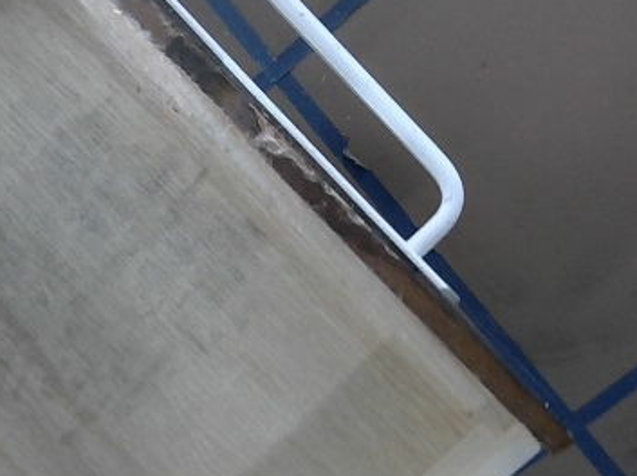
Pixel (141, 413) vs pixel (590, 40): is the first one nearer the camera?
Yes
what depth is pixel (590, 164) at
About 0.422m
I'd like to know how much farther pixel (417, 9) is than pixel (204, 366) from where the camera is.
About 0.095m
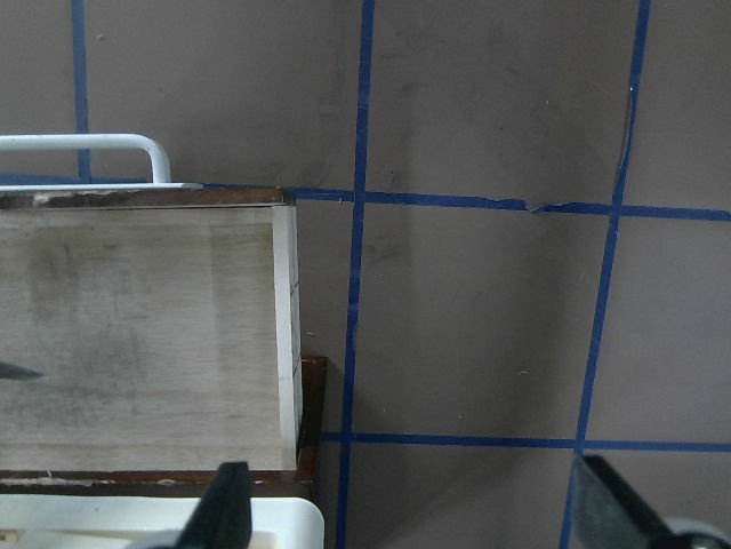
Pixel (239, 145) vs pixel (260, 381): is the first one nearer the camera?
No
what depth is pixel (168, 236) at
About 0.368m
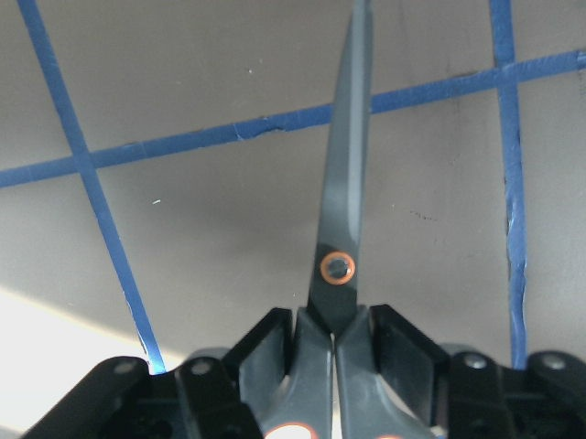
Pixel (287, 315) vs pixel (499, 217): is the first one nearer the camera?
Yes
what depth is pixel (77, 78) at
About 0.234m
